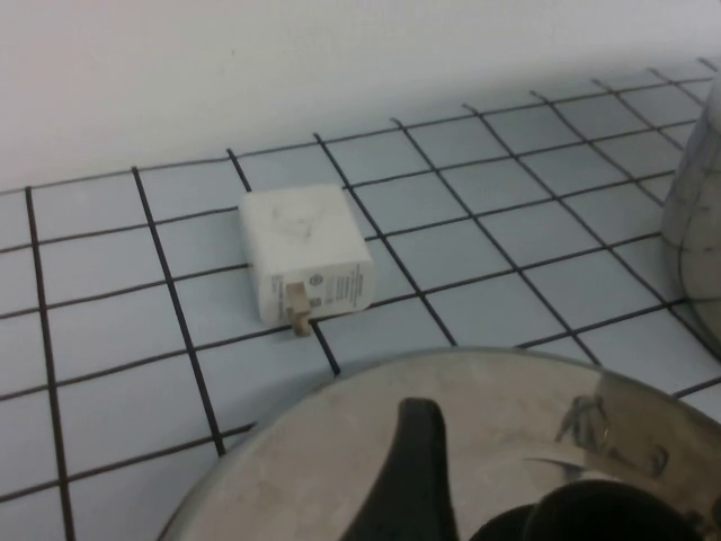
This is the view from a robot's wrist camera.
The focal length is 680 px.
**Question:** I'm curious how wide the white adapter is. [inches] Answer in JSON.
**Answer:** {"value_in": 1.8}

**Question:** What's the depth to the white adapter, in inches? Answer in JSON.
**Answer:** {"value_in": 10.2}

